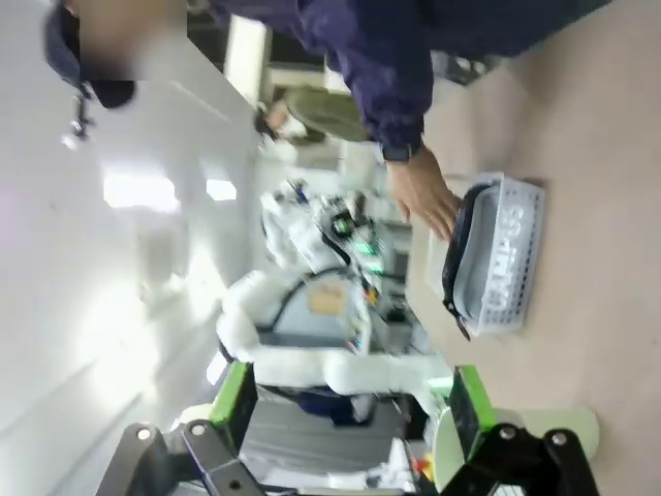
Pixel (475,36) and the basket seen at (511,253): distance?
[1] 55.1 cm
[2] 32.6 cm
[2]
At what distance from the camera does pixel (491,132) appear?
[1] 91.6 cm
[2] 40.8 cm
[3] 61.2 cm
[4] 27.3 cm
[3]
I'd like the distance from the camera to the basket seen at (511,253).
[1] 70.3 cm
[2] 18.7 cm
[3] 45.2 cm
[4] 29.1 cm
[3]
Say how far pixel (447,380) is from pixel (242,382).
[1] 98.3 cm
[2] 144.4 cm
[1]
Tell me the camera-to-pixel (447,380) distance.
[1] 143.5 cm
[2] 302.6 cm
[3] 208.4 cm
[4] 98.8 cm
[4]
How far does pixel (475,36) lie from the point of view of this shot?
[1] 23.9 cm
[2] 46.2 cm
[2]
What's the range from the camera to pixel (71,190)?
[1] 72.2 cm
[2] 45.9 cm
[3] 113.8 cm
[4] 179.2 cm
[4]
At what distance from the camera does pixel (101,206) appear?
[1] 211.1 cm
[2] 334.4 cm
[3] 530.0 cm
[1]
